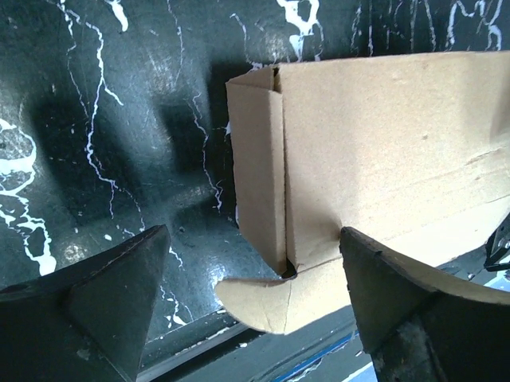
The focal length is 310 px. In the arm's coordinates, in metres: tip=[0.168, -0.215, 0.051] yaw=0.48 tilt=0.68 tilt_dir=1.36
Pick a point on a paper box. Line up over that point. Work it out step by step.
Paper box: at (385, 146)
Going straight down, the gripper lands at: (219, 203)
Error right in the picture ~ 0.065 m
Error up in the picture ~ 0.040 m
Picture right, in the arm's axes = (cos(yaw), sin(yaw)) = (cos(0.48), sin(0.48)) = (0.887, 0.462)
Picture up, in the arm's axes = (-sin(yaw), cos(yaw)) = (-0.462, 0.887)
Move = error right * picture right + error up * picture up = 0.065 * (0.887, 0.462) + 0.040 * (-0.462, 0.887) = (0.039, 0.066) m
Goal = tip + move = (0.168, -0.215) + (0.039, 0.066) = (0.207, -0.149) m
Length of the move = sqrt(0.039**2 + 0.066**2) = 0.077 m
Already lined up (within 0.02 m)? 0.077 >= 0.02, so no
